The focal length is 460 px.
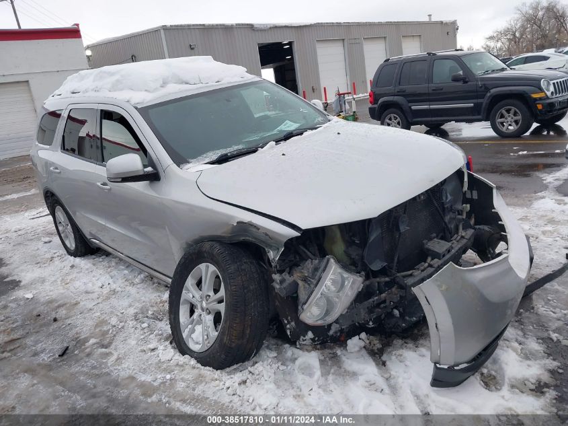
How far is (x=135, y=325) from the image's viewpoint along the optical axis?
3.77 m

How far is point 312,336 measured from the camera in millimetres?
2840

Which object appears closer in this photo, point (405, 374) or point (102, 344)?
point (405, 374)

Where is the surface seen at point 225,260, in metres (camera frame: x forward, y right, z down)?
(2.80, -0.35, 0.29)

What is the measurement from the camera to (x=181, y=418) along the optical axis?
8.76ft

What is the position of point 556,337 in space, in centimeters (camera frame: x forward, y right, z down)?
(288, 169, 77)

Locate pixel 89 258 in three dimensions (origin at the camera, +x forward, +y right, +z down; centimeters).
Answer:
(542, -227, 54)

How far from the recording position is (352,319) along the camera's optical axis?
2.66m

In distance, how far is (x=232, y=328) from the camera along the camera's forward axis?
2746 mm

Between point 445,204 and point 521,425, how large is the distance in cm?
139

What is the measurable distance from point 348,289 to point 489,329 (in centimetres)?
75

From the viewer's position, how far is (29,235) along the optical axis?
694cm

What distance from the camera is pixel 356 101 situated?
27.1 metres

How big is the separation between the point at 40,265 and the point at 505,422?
5.17 metres

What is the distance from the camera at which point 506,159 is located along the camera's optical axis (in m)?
7.86

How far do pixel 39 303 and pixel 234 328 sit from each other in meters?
2.71

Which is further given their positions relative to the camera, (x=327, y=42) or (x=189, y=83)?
(x=327, y=42)

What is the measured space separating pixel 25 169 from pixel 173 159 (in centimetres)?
1414

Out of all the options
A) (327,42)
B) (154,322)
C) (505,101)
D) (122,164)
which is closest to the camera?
(122,164)

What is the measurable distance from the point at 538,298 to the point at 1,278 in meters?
5.45

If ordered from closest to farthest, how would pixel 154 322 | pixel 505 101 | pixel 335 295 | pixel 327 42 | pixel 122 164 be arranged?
pixel 335 295, pixel 122 164, pixel 154 322, pixel 505 101, pixel 327 42

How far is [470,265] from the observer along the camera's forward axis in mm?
3420
